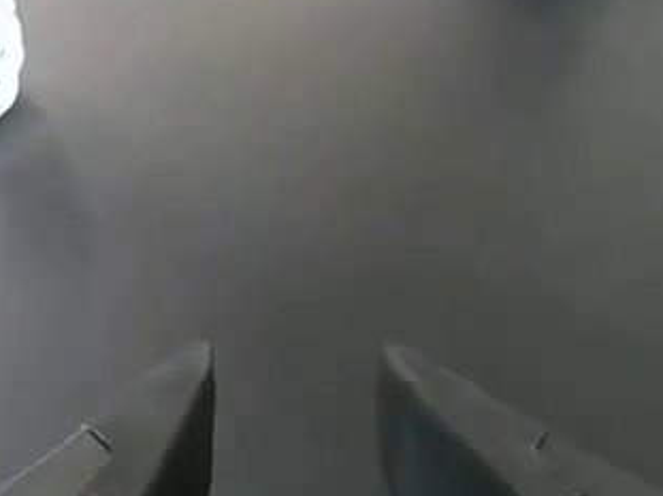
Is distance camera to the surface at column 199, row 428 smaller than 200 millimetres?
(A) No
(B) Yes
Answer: B
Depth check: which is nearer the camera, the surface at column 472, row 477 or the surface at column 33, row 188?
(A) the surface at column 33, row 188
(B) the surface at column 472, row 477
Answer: B
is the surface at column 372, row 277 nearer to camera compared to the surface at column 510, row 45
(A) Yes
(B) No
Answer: A
